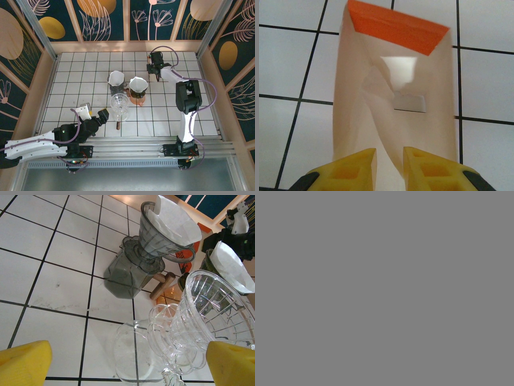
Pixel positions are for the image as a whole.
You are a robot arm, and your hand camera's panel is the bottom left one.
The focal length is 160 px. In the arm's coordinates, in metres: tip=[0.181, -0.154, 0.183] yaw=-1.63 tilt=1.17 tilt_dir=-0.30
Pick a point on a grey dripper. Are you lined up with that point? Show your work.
Grey dripper: at (159, 239)
Where the gripper would land if lowered vertically: (66, 382)
Offset right in the image ~ 0.057 m
Offset up in the image ~ 0.166 m
Image right, in the arm's axes = (cos(yaw), sin(yaw)) = (cos(-1.63), sin(-1.63)) = (-0.059, -0.998)
Image up, in the arm's axes = (-sin(yaw), cos(yaw)) = (0.998, -0.059)
Move = offset right * image right + offset up * image up = 0.057 * (-0.059, -0.998) + 0.166 * (0.998, -0.059) = (0.162, -0.067) m
Target = tip + move = (0.181, -0.154) + (0.162, -0.067) = (0.343, -0.221) m
Length of the move = sqrt(0.162**2 + (-0.067)**2) = 0.175 m
Lined up (within 0.02 m)? 0.175 >= 0.02, so no
